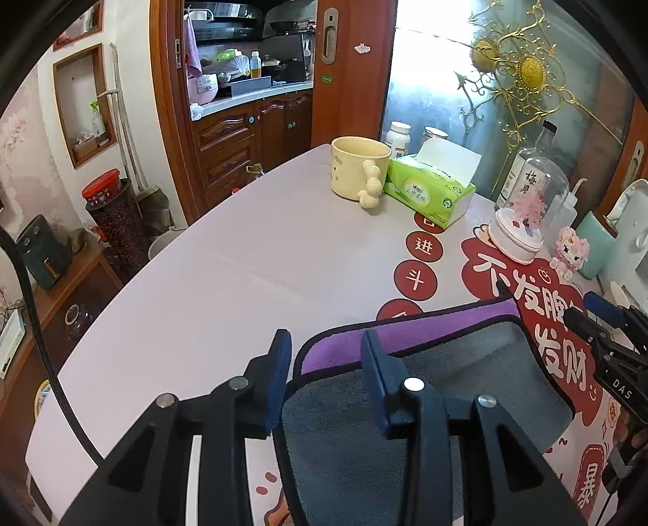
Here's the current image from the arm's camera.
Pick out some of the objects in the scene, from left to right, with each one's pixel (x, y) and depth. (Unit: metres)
1. clear glass bottle: [256, 64], 1.071 m
2. purple cloth: [340, 348], 0.217 m
3. gray cloth: [345, 473], 0.140 m
4. yellow mug: [359, 165], 0.325 m
5. green tissue pack: [429, 190], 0.335 m

